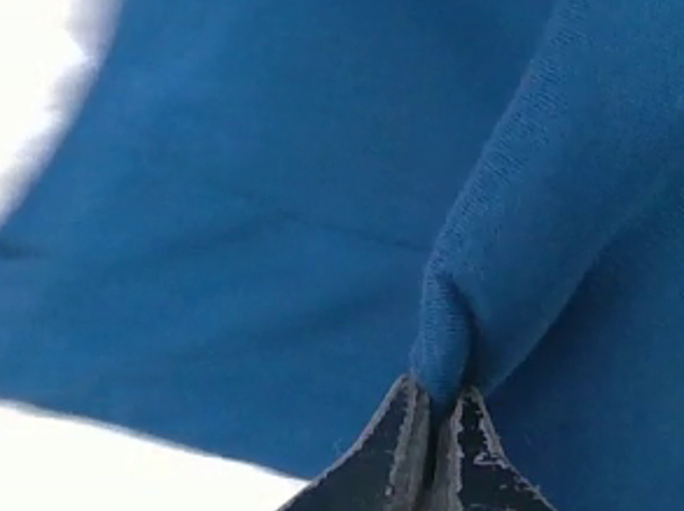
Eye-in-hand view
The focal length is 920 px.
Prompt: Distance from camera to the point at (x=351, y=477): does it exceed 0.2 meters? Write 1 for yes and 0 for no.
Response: 0

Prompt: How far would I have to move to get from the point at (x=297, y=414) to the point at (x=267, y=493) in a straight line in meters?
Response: 0.025 meters

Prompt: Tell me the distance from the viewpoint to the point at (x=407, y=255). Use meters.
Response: 0.243 meters

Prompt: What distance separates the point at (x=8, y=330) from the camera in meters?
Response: 0.281 meters

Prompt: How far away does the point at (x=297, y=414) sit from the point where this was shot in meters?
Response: 0.252 meters

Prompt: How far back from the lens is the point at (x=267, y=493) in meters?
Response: 0.257 meters

